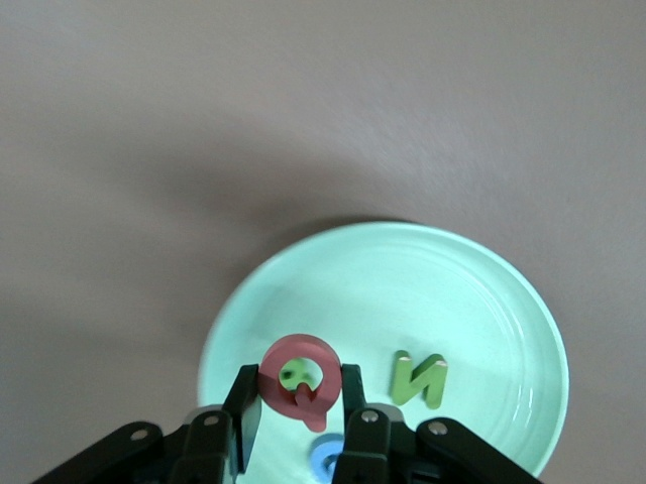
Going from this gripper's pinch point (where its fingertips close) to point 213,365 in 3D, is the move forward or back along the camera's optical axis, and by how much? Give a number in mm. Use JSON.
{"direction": "forward", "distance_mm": 43}

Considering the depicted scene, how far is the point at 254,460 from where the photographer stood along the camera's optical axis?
0.744 ft

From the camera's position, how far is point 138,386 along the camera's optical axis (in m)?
0.233

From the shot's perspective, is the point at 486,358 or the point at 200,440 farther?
the point at 486,358

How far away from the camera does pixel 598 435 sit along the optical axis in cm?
23.6

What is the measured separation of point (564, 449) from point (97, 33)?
13.90 inches

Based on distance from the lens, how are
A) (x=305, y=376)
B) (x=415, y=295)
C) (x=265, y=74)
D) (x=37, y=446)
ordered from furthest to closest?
(x=37, y=446) > (x=415, y=295) > (x=265, y=74) > (x=305, y=376)

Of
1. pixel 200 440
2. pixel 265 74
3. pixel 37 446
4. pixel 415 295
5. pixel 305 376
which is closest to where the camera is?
pixel 200 440

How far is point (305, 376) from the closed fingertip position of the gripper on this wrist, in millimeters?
14

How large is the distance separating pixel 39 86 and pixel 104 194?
6.2cm

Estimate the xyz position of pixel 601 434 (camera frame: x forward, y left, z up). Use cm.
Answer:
(23.6, -16.8, -11.6)

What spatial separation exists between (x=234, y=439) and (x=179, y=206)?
0.436 feet

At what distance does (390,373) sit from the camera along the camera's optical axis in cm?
22.8

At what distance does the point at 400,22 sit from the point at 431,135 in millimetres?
57

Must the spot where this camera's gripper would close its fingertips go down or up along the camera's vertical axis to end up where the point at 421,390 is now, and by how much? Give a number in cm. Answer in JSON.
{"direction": "down", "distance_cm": 2.7}

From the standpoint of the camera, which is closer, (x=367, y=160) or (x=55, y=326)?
(x=367, y=160)

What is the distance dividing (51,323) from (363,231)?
189 mm

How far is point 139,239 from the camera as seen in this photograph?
216mm

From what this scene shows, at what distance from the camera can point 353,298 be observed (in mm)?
219

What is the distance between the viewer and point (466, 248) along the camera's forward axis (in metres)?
0.195

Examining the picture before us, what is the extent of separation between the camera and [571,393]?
231 millimetres

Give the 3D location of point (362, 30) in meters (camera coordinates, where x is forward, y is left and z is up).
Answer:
(0.193, -0.019, 0.106)

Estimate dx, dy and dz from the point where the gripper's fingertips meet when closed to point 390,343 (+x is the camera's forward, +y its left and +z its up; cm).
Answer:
(6.1, -4.8, 0.2)

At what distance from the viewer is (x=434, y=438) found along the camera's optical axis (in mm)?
104

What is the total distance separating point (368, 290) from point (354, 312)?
0.015 m

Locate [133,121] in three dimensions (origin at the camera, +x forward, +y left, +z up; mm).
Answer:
(203, 101, 64)

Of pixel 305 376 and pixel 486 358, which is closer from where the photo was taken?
pixel 305 376
